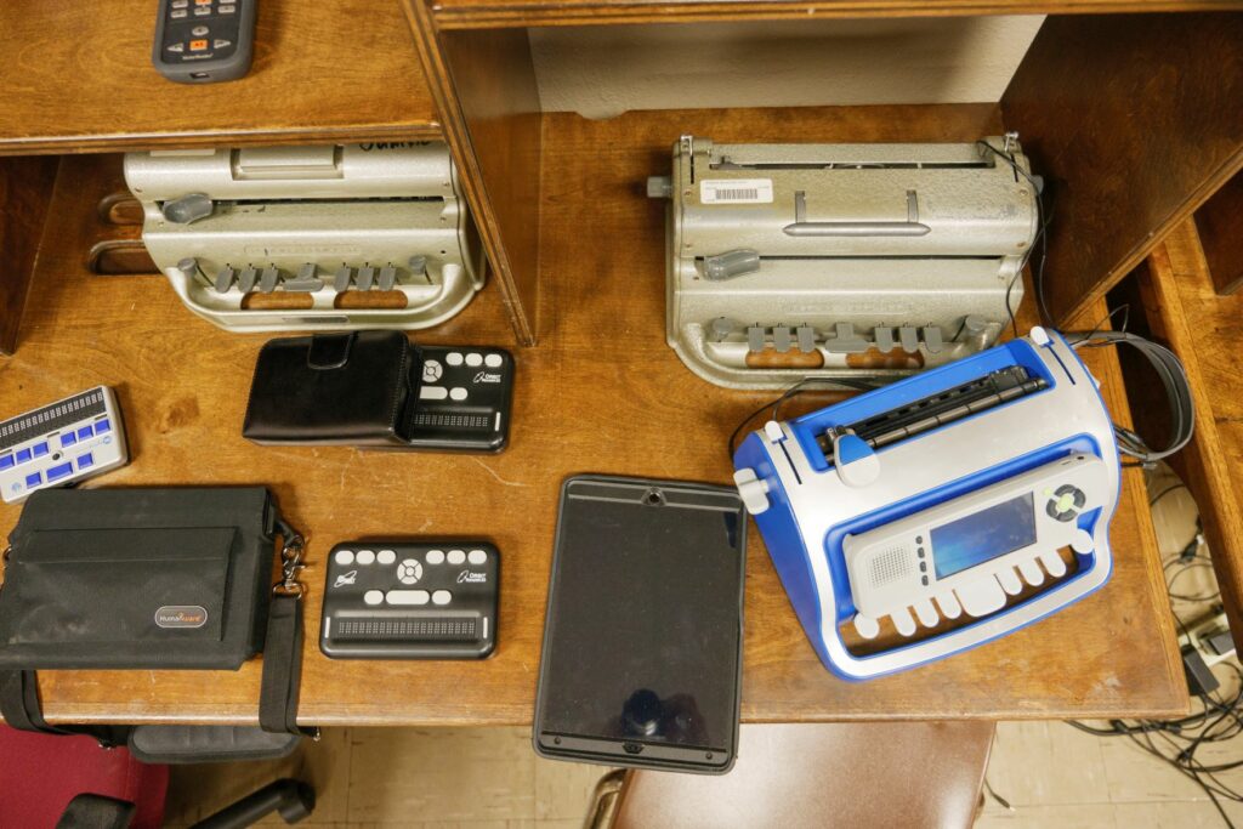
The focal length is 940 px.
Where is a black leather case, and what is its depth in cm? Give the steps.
Position in the image: (334, 390)
Edges: (248, 404), (418, 378)
Span in pixels = sqrt((418 - 248)**2 + (404 - 378)**2) = 172 px
True span ~ 16.3 cm
Depth = focal length * true span / span in pixels = 940 * 16.3 / 172 = 89.1 cm
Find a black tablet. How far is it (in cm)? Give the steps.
Position in the image: (643, 625)
Edges: (634, 765), (654, 481)
Span in pixels = sqrt((654 - 634)**2 + (765 - 481)**2) = 285 px
True span ~ 26.5 cm
Depth = focal length * true span / span in pixels = 940 * 26.5 / 285 = 87.4 cm
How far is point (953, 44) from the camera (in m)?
1.01
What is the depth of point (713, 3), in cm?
64.5
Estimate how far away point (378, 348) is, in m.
0.90
